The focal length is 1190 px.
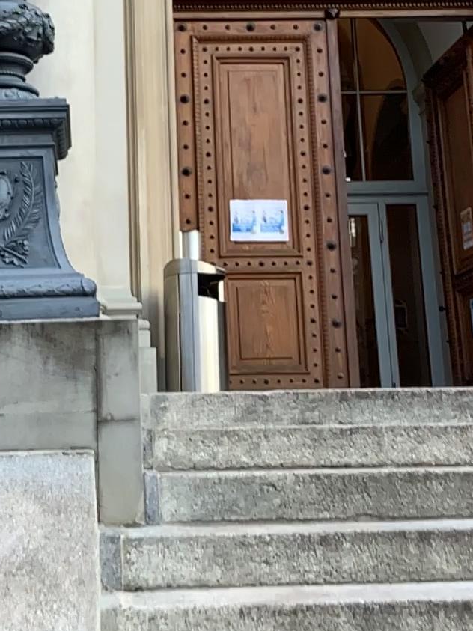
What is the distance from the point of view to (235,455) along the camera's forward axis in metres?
3.70

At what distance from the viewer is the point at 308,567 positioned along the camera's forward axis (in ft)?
10.3

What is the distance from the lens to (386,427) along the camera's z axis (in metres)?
3.97

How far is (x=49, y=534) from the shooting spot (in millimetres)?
3054

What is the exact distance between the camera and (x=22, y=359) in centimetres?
353

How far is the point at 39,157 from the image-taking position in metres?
3.88
